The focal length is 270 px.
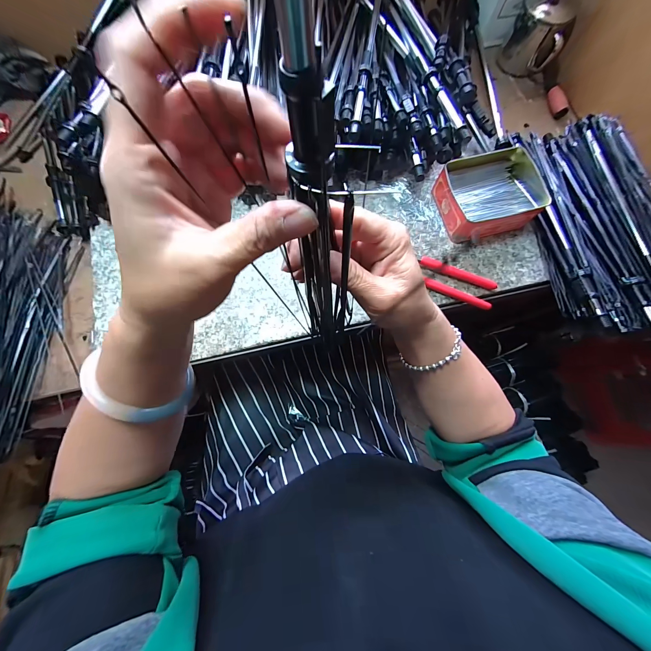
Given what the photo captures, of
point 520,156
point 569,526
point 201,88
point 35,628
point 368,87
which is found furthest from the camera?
point 520,156

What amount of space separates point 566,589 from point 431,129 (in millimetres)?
460

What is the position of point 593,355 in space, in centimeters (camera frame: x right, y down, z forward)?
(103.3, 11.6, 105.7)

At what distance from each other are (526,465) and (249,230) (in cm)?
30.0

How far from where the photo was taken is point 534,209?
36.1cm

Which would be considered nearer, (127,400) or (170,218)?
(170,218)

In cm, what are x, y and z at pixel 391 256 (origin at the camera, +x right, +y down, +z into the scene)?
(4.6, -4.8, 19.2)

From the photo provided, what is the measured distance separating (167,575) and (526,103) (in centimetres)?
80.2

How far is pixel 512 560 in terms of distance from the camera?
0.642 feet

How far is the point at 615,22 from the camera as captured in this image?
1.316ft

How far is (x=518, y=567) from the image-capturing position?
0.622ft

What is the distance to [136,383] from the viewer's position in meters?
0.173

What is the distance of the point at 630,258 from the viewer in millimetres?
342

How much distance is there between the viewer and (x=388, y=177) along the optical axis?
424mm

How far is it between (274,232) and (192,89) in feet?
0.218

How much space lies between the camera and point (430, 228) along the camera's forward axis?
1.311 ft

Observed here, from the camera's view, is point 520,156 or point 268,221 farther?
point 520,156

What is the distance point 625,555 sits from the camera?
0.185 m

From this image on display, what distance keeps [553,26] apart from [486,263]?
41.5 cm

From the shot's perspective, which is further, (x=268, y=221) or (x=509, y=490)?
(x=509, y=490)

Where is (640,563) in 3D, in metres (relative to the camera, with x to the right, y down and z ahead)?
(0.209, 0.158, 0.182)

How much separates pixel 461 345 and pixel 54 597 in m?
0.342

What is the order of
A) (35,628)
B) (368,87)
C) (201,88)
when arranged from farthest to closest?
1. (368,87)
2. (35,628)
3. (201,88)
